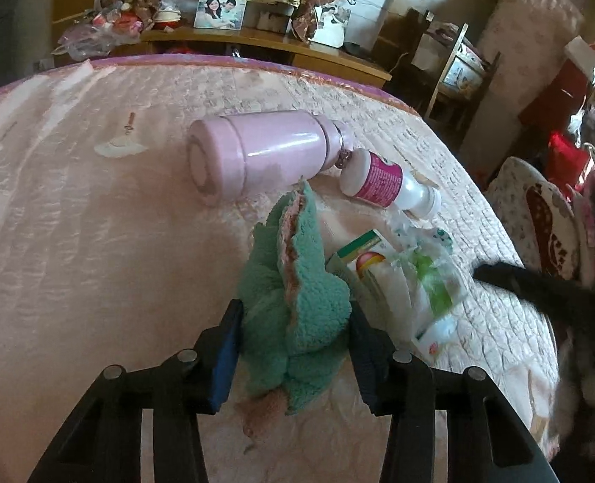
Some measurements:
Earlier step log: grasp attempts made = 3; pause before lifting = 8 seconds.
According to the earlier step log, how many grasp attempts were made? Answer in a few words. 3 grasp attempts
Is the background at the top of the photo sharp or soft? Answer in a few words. Somewhat soft
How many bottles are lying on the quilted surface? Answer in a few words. Two bottles
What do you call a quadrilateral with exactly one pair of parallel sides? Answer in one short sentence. It is called a trapezoid, or a trapezium in British English.
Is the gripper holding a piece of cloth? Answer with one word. Yes
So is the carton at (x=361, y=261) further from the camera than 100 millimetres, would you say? yes
